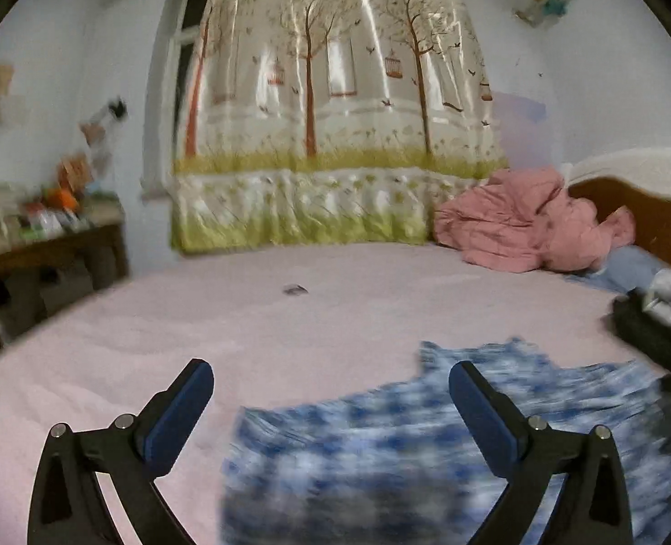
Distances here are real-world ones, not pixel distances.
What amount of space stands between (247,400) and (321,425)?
0.318 feet

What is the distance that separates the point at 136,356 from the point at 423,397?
1.411ft

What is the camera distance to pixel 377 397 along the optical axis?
298 millimetres

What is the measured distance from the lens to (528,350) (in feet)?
1.06

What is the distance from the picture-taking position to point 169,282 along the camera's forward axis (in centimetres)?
75.2

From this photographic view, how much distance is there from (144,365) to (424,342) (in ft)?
1.39

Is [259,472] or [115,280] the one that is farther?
[115,280]

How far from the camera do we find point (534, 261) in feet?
2.50

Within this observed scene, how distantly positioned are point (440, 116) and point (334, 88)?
476 millimetres

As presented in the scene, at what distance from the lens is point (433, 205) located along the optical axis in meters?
1.10

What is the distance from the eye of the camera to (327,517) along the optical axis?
14.8 cm

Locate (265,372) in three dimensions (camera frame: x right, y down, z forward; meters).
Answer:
(-0.094, 0.135, 0.352)

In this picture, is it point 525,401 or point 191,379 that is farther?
point 525,401

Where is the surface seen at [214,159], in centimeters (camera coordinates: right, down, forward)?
(-48.9, -46.4, 99.5)

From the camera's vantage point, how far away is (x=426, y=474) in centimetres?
18.2

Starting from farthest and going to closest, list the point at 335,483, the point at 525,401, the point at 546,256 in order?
the point at 546,256 → the point at 525,401 → the point at 335,483

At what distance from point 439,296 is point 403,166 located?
0.64 meters

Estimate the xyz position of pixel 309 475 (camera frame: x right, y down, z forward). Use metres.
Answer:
(-0.021, 0.172, 0.191)

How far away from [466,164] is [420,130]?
0.27 meters

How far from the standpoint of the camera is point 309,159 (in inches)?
43.64

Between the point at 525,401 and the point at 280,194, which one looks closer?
the point at 525,401

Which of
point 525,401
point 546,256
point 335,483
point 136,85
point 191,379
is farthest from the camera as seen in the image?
point 136,85

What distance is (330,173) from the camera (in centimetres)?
110.7
